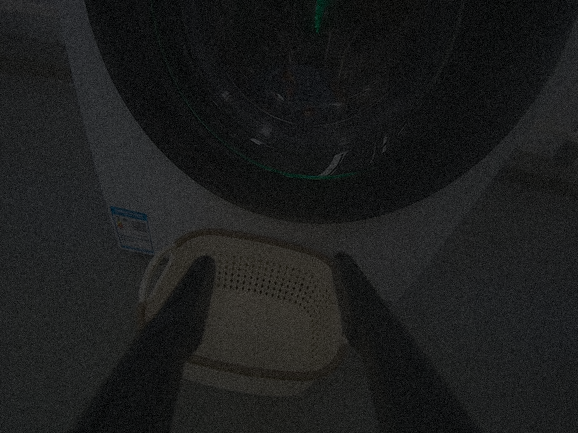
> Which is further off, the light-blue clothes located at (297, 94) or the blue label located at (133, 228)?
the blue label
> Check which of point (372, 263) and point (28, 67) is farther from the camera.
point (28, 67)
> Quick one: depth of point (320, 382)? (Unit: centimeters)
48.0 cm
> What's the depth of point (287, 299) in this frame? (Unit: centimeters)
57.0 cm
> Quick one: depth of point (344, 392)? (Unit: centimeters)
47.6 cm
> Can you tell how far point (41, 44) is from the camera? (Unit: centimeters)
106.2 cm
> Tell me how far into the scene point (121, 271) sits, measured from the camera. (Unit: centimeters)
55.6 cm
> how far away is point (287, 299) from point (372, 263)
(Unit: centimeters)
17.4 cm
